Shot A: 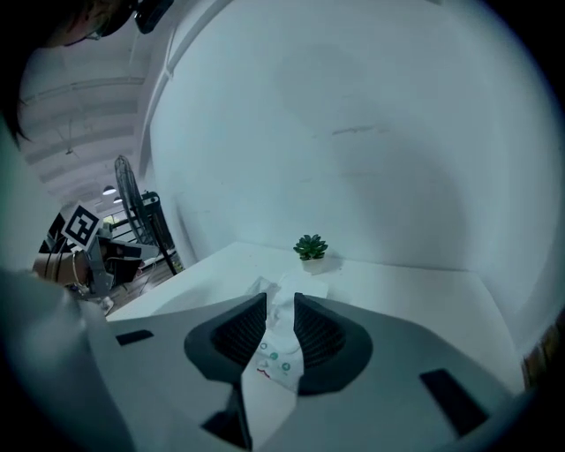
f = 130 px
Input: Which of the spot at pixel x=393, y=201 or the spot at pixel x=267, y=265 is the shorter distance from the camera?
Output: spot at pixel x=393, y=201
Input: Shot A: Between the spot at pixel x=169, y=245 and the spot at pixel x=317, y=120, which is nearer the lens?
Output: spot at pixel x=317, y=120
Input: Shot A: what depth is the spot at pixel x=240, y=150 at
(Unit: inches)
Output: 15.3
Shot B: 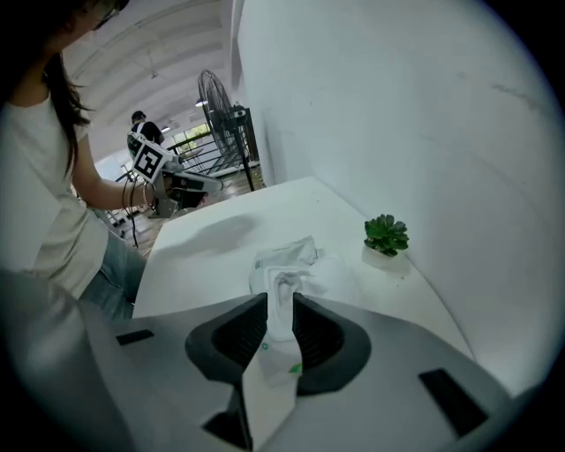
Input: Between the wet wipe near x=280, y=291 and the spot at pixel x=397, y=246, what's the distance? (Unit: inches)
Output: 6.8
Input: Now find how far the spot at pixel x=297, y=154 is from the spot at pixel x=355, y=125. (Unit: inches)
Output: 13.9
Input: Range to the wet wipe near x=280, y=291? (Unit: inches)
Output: 6.5
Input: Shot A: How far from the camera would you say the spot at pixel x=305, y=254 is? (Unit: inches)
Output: 11.0
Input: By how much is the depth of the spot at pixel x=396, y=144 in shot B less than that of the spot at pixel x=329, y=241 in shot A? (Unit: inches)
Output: 6.7
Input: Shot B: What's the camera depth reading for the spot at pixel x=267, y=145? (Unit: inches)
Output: 40.5
